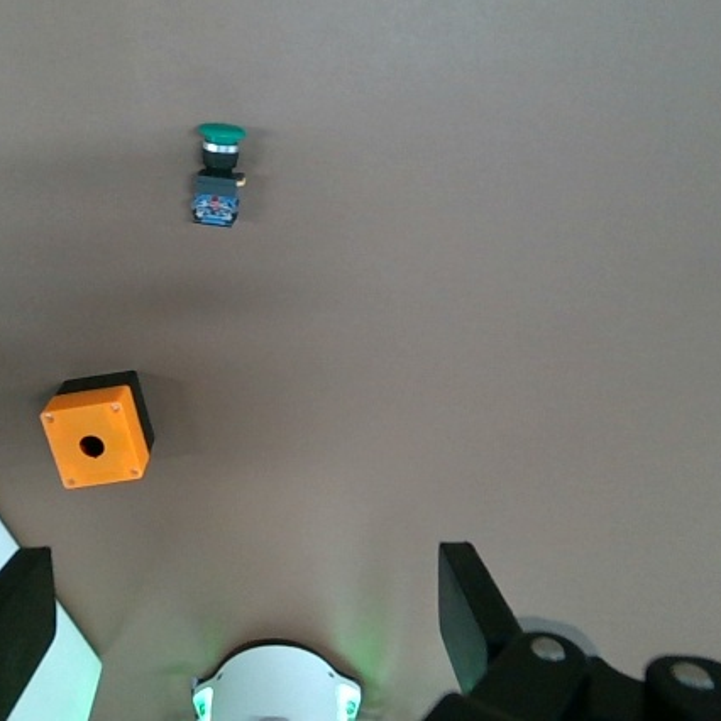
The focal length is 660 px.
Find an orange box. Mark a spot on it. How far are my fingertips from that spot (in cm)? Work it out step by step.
Where the fingertips would meet: at (246, 555), depth ≈ 16.4 cm
Orange box: at (95, 420), depth ≈ 55.8 cm
Forward = object depth − fingertip depth = 55.8 − 16.4 = 39.4 cm
Right of the fingertips ≈ -15.5 cm
Down from the fingertips ≈ 2.8 cm
Straight-line distance = √(forward² + right² + down²) = √(39.4² + (-15.5)² + 2.8²) = 42.4 cm
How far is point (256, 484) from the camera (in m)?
0.66
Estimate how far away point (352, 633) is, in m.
0.72
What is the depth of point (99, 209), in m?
0.56
